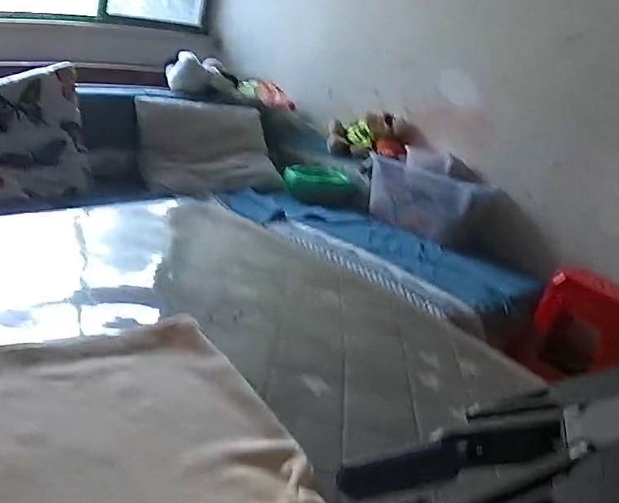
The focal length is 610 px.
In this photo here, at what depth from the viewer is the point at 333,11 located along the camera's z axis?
2.653 metres

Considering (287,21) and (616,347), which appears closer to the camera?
(616,347)

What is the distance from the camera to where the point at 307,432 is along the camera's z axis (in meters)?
0.353

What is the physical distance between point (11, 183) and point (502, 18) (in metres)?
1.842

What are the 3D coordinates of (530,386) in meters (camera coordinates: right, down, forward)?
(0.193, 0.107, 0.492)

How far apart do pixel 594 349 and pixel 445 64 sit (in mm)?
1228

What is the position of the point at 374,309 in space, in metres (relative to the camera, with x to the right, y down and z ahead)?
(0.062, 0.054, 0.578)

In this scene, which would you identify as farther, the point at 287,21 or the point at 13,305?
the point at 287,21

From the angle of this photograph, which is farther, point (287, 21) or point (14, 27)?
point (287, 21)

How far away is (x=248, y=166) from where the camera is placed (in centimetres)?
240.1

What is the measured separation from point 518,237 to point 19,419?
6.868 ft

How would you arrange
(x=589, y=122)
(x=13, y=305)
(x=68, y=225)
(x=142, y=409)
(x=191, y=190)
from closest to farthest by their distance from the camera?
(x=142, y=409) < (x=13, y=305) < (x=68, y=225) < (x=589, y=122) < (x=191, y=190)

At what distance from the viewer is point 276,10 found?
289.4 cm

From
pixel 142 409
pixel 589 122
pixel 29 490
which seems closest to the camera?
pixel 29 490

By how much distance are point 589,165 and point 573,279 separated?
0.491 m

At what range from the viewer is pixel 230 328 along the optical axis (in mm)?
466

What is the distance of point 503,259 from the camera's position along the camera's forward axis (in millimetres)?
2163

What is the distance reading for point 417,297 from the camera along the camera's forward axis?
1.637 metres

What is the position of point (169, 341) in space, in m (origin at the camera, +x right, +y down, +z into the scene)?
(-0.098, 0.063, 0.414)

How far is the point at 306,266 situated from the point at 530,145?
1.716m

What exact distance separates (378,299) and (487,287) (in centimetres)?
128.6

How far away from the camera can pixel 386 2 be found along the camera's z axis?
246.1 cm

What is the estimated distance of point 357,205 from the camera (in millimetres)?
2372
